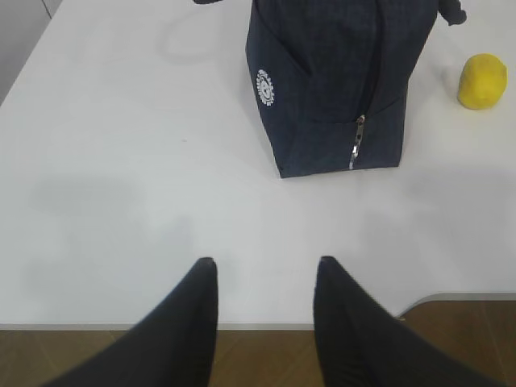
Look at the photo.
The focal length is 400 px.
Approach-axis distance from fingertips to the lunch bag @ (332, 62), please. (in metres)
0.243 metres
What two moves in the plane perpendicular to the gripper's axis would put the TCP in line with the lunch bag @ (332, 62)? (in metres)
0.058 metres to the right / 0.046 metres up
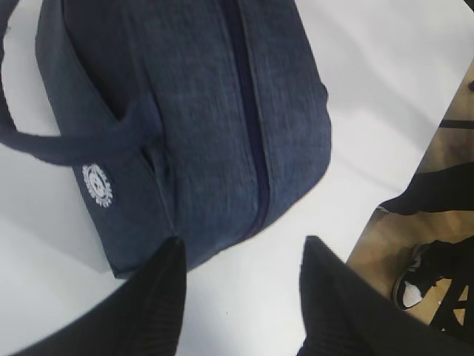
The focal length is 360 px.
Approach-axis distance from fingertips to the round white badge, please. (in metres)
0.123 metres
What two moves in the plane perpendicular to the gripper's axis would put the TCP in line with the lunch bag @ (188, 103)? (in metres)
0.025 metres to the left / 0.039 metres up
